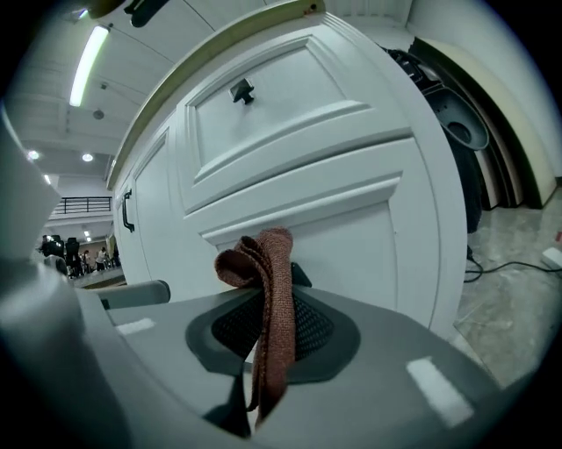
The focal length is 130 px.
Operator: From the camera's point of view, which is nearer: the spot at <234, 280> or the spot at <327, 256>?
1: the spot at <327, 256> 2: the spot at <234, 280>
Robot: 2
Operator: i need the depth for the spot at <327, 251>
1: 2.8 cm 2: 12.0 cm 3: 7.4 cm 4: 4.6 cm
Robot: 2
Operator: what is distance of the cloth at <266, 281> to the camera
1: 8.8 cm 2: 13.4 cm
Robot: 1
